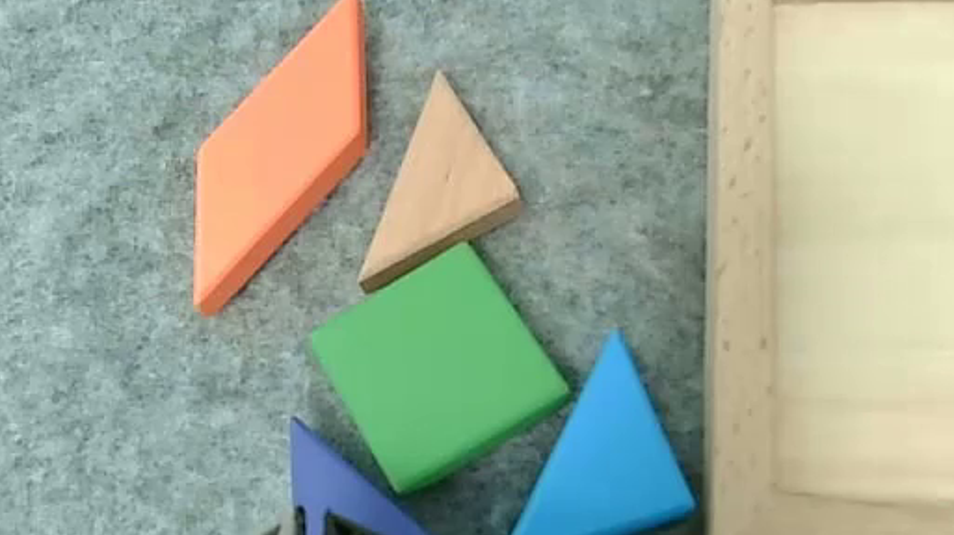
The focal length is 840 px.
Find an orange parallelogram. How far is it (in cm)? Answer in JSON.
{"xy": [279, 149], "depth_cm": 17.1}
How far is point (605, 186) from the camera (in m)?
0.166
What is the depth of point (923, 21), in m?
0.148
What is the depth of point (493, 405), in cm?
14.6
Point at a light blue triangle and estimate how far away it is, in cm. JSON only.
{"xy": [605, 470], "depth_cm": 13.7}
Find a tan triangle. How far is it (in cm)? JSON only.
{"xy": [445, 188], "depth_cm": 16.2}
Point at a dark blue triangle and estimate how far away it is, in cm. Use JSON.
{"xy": [322, 478], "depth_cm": 14.2}
